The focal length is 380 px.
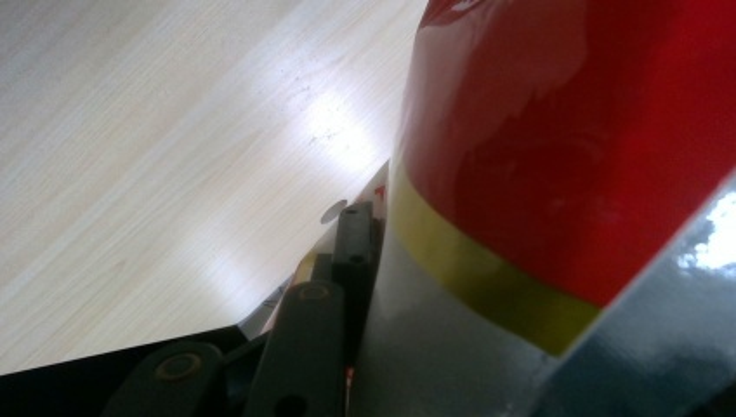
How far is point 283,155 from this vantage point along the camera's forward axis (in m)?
0.35

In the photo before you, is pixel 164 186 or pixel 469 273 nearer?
pixel 469 273

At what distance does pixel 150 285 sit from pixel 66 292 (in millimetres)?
79

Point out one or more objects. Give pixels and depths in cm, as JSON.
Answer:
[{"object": "bag", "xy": [563, 174], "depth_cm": 5.5}]

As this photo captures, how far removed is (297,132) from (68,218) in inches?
6.99

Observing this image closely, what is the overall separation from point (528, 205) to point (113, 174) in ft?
0.82

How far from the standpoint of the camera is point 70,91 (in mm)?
175

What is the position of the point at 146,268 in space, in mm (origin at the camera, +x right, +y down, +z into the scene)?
(-195, 53, 332)

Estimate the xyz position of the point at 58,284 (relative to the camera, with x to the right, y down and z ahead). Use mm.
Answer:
(-222, 54, 268)

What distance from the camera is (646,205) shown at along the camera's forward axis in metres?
0.05

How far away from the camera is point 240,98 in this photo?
0.26 m

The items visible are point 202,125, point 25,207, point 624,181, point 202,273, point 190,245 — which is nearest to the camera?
point 624,181

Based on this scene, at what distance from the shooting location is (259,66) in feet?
0.81

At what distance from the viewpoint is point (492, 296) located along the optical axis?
2.37 inches

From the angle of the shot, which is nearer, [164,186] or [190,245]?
[164,186]

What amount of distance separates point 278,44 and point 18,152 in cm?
14.9

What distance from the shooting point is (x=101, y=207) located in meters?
0.24

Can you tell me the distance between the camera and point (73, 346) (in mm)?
346
